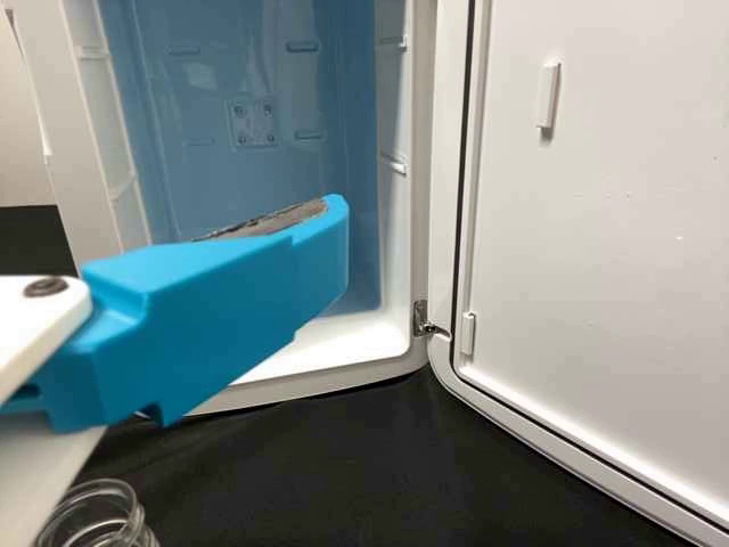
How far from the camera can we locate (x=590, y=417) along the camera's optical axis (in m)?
0.32

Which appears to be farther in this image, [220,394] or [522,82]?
[220,394]

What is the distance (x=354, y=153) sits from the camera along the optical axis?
19.74 inches

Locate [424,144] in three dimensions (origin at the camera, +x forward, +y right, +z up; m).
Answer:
(0.360, 0.047, 0.094)

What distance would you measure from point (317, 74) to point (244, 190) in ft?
0.48

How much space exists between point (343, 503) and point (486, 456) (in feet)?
0.36

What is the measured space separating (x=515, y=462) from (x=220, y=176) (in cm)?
40.1

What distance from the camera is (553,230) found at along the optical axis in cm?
30.2

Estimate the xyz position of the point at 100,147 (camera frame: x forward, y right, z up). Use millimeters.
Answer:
(321, -166, 81)

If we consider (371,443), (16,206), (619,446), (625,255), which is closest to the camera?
(625,255)

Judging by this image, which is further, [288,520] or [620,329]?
[288,520]

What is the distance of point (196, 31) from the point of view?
19.01 inches

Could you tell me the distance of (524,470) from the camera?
0.35m

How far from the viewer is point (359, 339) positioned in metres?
0.46

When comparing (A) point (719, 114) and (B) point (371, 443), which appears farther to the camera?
(B) point (371, 443)

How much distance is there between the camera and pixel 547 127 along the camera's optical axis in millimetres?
287

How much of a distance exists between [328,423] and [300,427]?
0.075 ft

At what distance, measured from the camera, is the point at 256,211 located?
0.56 m

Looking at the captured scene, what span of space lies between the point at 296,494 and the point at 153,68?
40.8 cm

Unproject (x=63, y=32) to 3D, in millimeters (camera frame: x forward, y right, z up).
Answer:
(287, -170, 139)

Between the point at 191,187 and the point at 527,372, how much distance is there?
0.39 meters

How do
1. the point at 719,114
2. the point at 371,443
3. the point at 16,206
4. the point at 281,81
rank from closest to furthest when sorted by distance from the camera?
the point at 719,114 < the point at 371,443 < the point at 281,81 < the point at 16,206

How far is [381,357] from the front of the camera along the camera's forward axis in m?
0.43
